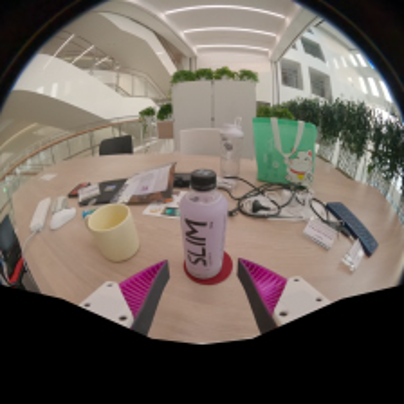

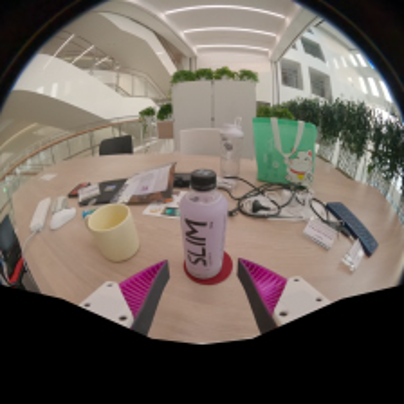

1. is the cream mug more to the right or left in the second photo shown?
left
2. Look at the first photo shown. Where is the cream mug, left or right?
left
